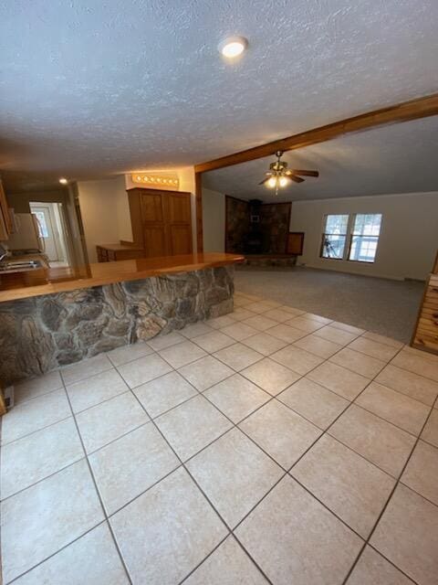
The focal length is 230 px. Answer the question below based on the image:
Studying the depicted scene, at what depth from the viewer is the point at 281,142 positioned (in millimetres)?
2957

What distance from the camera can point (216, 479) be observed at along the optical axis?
50.7 inches

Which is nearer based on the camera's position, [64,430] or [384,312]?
[64,430]

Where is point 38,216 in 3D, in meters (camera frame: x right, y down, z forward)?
(-6.41, -2.71, 8.29)

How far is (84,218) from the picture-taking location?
5.02 metres

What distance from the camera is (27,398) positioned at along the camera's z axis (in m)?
1.90

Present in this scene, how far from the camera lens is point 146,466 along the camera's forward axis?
136cm

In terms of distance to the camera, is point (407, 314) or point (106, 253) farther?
point (106, 253)

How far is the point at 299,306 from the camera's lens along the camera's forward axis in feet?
13.0

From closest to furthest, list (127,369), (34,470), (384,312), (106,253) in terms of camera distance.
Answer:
(34,470)
(127,369)
(384,312)
(106,253)

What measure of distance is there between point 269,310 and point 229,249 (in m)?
4.36

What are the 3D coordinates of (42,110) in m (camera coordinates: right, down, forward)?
(-1.29, -1.33, 1.70)

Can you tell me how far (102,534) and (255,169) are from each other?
17.8 feet

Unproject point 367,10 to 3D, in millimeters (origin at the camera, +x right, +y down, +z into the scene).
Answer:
(662, -1257, 1040)

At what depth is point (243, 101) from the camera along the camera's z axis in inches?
71.8

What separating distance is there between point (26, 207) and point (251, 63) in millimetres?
7703

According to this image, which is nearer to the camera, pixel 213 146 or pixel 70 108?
pixel 70 108

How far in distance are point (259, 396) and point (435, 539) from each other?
110 centimetres

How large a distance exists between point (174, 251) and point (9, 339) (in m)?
3.41

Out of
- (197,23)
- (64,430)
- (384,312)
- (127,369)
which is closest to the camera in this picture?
(197,23)

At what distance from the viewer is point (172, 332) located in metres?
3.01

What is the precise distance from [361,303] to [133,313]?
3838mm

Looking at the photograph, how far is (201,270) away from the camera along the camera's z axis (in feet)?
10.3
